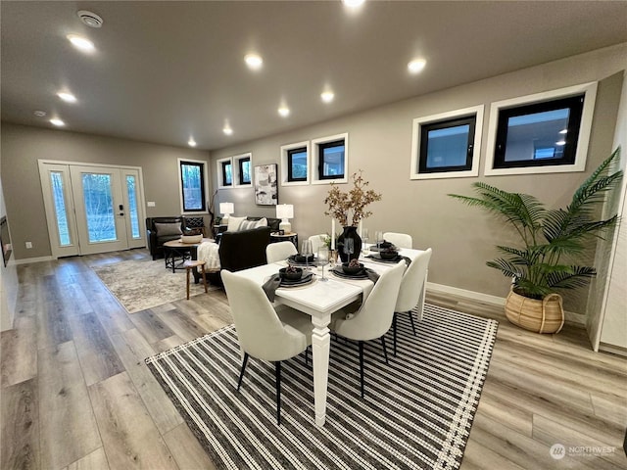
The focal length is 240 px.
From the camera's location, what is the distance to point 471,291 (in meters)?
3.20

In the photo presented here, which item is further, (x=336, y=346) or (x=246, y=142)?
(x=246, y=142)

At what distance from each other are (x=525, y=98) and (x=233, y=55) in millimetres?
3146

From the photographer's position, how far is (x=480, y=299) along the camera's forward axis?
3.14 m

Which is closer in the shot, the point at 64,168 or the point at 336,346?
the point at 336,346

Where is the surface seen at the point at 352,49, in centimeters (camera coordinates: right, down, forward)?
(37, -177, 232)

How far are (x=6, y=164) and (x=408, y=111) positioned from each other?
7.34 metres

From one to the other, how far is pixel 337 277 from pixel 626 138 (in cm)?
265

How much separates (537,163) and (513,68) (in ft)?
3.50

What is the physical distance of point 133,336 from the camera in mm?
2416

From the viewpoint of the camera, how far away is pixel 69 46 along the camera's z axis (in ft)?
7.39

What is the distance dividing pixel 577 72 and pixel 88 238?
8714mm

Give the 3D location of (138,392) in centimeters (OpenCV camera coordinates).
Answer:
(-124, 112, 172)

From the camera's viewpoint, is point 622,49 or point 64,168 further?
point 64,168

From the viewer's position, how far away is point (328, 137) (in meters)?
4.41

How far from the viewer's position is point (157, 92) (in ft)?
10.7

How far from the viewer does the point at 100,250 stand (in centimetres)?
589

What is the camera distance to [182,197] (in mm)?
7016

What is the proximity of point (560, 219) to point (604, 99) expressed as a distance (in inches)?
46.3

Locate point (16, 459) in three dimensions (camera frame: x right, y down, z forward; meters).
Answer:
(-1.55, 1.17, 1.27)

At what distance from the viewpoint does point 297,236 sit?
529cm

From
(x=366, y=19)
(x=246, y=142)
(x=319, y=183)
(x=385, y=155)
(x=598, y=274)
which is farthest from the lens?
(x=246, y=142)

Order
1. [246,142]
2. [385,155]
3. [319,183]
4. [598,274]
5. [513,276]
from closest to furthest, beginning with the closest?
[598,274]
[513,276]
[385,155]
[319,183]
[246,142]
